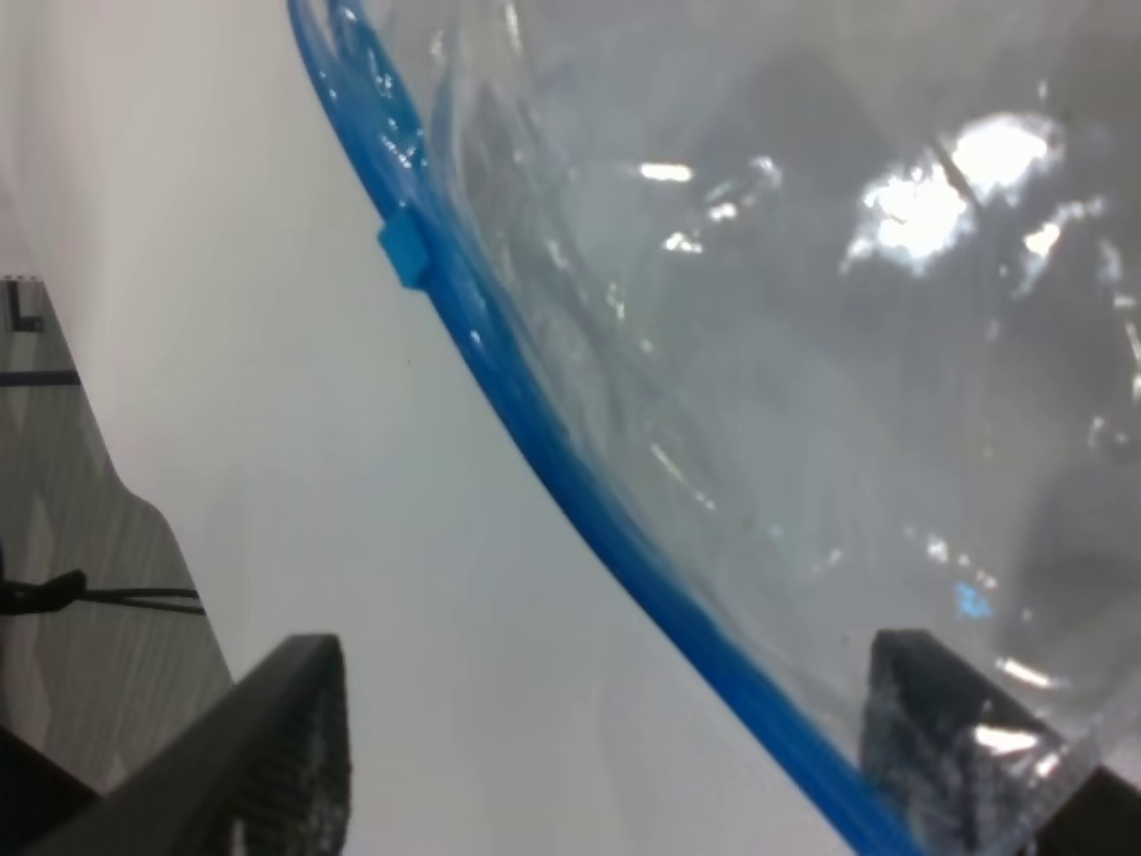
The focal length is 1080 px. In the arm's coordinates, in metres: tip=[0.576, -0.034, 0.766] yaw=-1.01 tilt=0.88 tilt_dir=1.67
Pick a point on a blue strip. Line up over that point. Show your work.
Blue strip: pixel (587, 518)
Where the gripper would land: (881, 616)
Offset right in the image: about -0.067 m
Offset up in the image: about 0.008 m
Image right, in the arm's axes = (cos(yaw), sin(yaw)) = (cos(-1.01), sin(-1.01)) = (0.532, -0.847)
Image up, in the arm's axes = (-sin(yaw), cos(yaw)) = (0.847, 0.532)
Move = offset right * image right + offset up * image up = -0.067 * (0.532, -0.847) + 0.008 * (0.847, 0.532) = (-0.029, 0.061) m
Goal = tip + move = (0.576, -0.034) + (-0.029, 0.061) = (0.547, 0.027) m
Length of the move = sqrt((-0.029)^2 + 0.061^2) = 0.068 m
Already lined up (within 0.02 m)? 0.068 >= 0.02, so no
